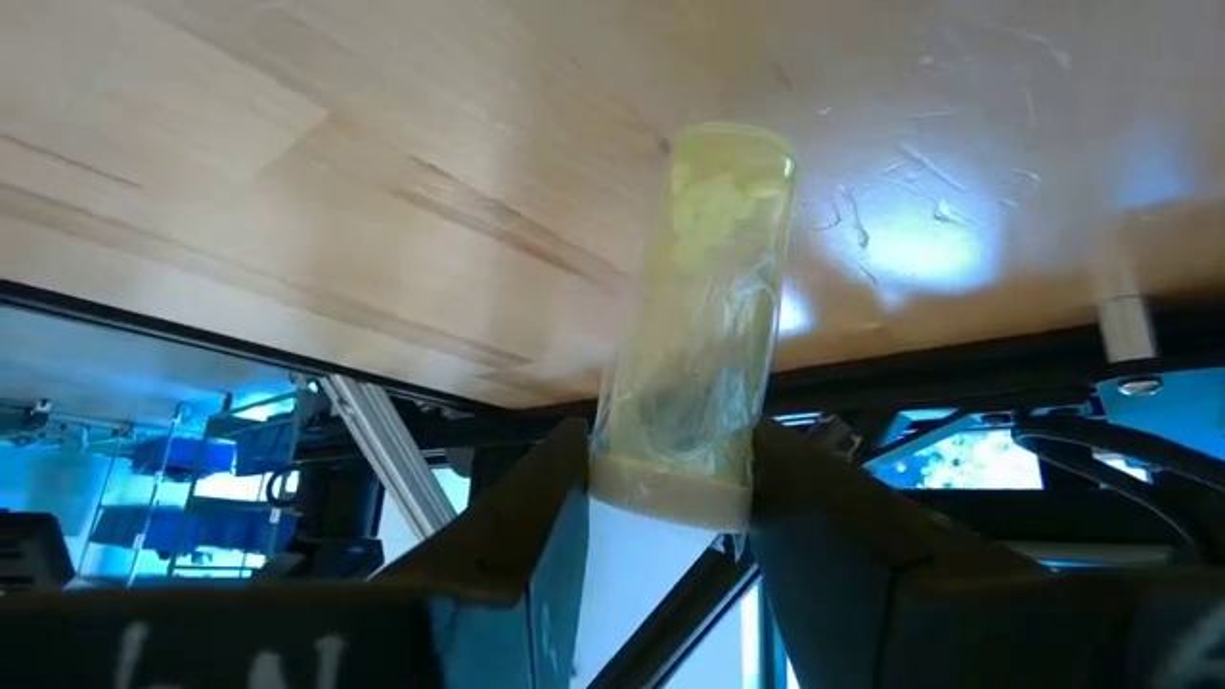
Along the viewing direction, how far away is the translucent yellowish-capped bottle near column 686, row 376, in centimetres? about 10.4 cm
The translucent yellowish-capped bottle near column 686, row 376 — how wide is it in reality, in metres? about 0.025 m
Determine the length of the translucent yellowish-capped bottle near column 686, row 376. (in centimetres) about 6.8 cm
